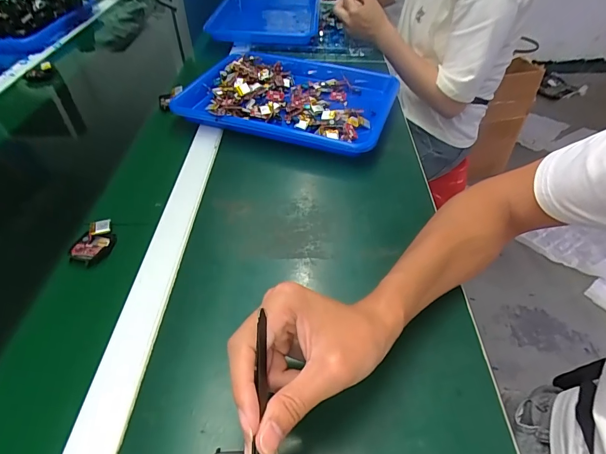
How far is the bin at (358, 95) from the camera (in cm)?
64.9
